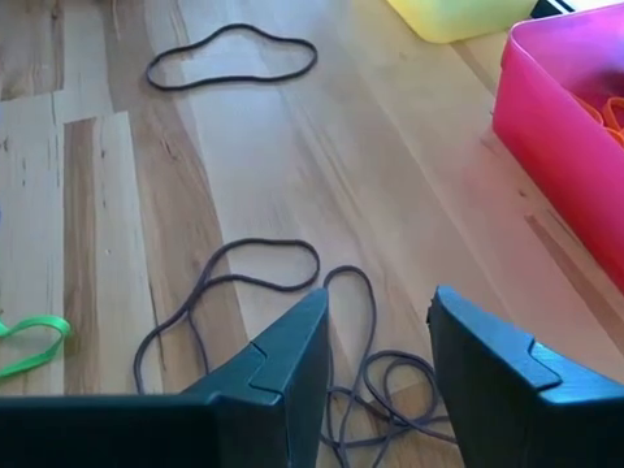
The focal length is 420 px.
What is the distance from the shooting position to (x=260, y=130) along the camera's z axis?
0.302 m

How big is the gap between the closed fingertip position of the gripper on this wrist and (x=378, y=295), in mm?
121

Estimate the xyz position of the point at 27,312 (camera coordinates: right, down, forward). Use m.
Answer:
(-0.148, 0.041, 0.231)

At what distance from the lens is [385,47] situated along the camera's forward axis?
13.92 inches

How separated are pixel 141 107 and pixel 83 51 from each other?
0.310 ft

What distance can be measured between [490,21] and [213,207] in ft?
0.902

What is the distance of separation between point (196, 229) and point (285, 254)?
56 mm

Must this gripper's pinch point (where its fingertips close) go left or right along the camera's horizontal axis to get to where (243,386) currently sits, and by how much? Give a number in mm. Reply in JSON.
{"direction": "left", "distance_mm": 28}

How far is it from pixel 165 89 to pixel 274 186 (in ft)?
0.427

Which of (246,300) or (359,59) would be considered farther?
(359,59)

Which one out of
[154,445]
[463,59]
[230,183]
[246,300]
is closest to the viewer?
[154,445]

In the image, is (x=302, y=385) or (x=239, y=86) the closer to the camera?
(x=302, y=385)

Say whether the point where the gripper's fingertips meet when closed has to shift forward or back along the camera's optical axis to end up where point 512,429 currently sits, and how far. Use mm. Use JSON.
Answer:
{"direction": "back", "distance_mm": 46}

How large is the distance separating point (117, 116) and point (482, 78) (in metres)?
0.280

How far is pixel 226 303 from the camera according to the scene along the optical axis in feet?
0.751

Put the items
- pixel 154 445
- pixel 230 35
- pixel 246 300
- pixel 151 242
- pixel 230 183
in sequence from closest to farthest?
1. pixel 154 445
2. pixel 246 300
3. pixel 151 242
4. pixel 230 183
5. pixel 230 35

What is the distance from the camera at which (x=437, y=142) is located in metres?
0.290

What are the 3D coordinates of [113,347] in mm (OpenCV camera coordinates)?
(-99, 57, 218)

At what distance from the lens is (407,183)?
270mm

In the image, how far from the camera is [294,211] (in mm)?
261

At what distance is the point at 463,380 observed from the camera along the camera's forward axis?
0.080 m

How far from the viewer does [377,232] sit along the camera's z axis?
0.250 metres

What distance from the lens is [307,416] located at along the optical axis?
7.4 centimetres

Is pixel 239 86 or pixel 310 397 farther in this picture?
pixel 239 86

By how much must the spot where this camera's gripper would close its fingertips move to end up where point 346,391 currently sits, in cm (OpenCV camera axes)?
(-0.3, 5.6, 9.1)

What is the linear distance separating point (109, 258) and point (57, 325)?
0.161ft

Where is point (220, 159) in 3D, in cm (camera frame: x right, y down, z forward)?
(-6.1, -5.0, 28.8)
